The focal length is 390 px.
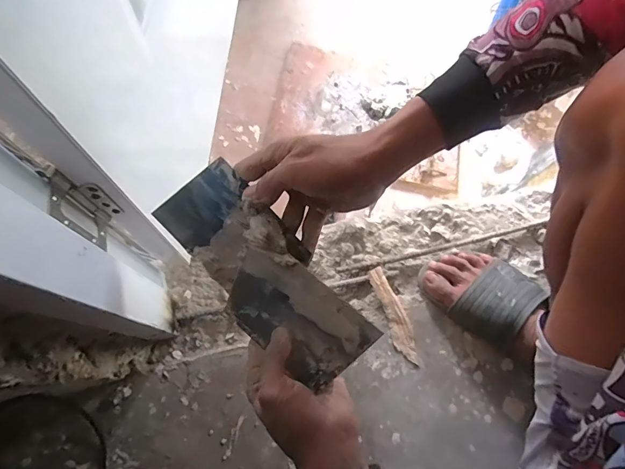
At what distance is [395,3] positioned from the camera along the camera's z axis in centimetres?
132.0

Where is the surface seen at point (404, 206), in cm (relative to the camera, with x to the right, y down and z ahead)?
(22.2, -6.8, 94.8)

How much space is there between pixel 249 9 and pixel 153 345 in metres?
1.026

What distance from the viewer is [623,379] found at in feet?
0.904

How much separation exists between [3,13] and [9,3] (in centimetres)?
2.2

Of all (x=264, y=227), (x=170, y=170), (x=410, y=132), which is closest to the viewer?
(x=410, y=132)

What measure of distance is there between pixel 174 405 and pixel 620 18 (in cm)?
62.3

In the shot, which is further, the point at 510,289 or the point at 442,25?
the point at 442,25

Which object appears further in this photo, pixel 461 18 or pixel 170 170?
pixel 461 18

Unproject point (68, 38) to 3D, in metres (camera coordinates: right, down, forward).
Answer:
(-0.504, -0.405, 0.813)

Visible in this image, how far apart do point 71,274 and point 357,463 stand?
0.281 meters

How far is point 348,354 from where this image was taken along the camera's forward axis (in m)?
0.345

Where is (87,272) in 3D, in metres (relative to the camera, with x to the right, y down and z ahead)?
(-0.189, 0.032, 0.330)

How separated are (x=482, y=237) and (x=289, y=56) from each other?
29.90 inches

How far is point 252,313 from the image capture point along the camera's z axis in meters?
0.384

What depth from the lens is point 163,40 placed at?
2.955 ft

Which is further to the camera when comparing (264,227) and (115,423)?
(115,423)

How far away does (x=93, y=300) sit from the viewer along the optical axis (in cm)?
33.5

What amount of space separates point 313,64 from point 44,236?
3.094 feet

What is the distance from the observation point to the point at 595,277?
291mm

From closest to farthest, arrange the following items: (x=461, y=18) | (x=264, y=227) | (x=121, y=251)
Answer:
(x=264, y=227), (x=121, y=251), (x=461, y=18)

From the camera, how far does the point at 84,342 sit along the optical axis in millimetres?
457

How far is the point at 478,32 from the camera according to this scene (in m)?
1.171
